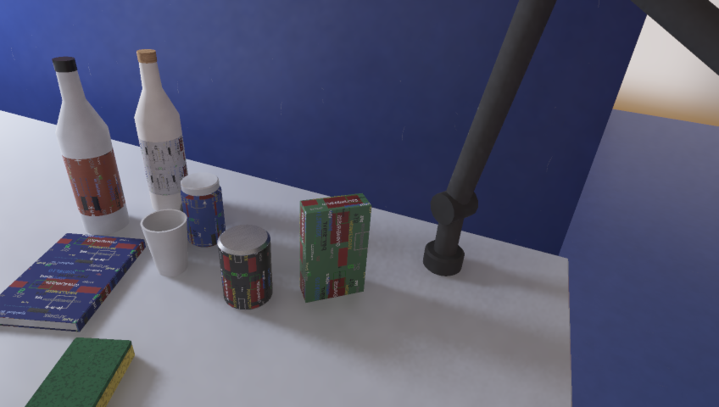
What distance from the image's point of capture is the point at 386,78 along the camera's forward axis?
97.5 cm

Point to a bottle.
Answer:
(159, 136)

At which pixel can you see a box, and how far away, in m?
[333, 246], 0.645 m

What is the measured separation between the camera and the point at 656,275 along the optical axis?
208.6 centimetres

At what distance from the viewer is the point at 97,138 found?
0.723 m

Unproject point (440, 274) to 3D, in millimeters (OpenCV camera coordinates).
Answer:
(138, 121, 756)

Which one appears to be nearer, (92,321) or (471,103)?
(92,321)

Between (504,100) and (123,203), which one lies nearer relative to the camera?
(504,100)

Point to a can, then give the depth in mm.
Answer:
[246,266], 616 mm

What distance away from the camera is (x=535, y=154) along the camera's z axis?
3.051 feet

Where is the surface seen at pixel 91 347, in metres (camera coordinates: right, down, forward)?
(-0.335, 0.180, 0.552)

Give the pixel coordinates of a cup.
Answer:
(167, 242)

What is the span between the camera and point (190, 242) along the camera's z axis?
78.3 centimetres

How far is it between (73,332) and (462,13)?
844 millimetres

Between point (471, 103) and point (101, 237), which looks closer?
point (101, 237)

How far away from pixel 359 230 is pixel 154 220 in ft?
1.091

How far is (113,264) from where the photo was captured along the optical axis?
704mm

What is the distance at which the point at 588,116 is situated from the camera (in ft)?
2.820

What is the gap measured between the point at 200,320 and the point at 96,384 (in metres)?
0.154

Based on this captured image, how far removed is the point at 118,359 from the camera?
0.540m

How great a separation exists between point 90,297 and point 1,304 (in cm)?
11.2
